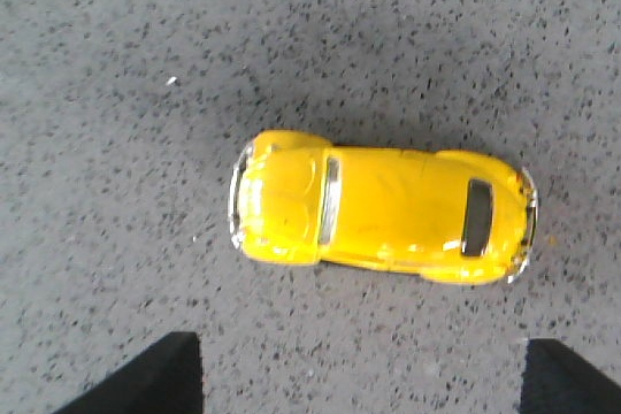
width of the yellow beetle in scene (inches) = 1.6
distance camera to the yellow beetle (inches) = 7.2
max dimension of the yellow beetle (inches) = 4.3
